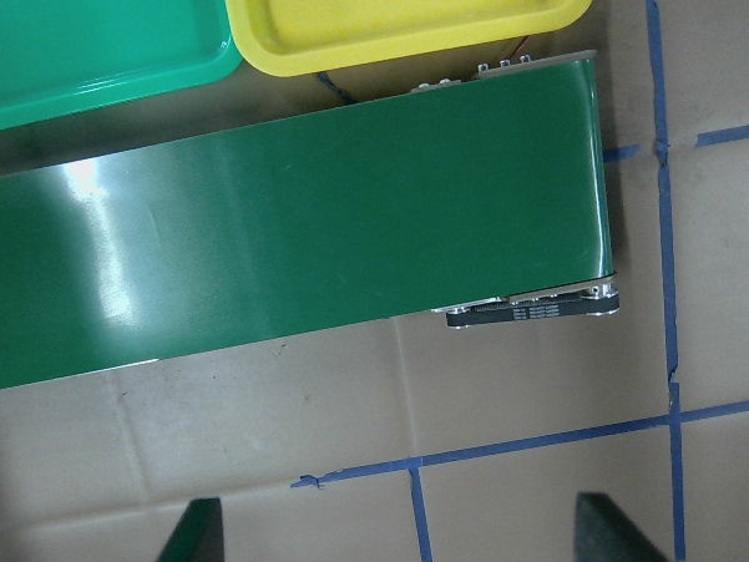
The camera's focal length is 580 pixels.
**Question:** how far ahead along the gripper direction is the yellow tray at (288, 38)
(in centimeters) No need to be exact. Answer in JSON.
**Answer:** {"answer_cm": 30}

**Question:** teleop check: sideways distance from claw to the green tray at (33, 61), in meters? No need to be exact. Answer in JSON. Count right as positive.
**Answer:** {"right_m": -0.26}

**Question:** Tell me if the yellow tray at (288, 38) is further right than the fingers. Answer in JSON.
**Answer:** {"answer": false}

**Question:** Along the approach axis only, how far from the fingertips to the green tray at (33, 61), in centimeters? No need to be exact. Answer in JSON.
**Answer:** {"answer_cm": 30}

